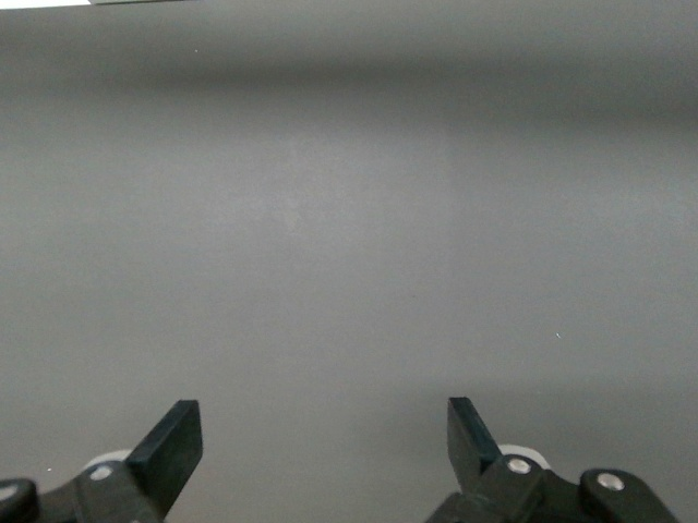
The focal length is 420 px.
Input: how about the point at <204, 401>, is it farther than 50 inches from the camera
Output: no
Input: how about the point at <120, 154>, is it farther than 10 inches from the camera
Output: yes
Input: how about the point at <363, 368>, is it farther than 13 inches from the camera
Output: yes
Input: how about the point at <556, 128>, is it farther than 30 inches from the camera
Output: no
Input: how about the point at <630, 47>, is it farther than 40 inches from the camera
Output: no
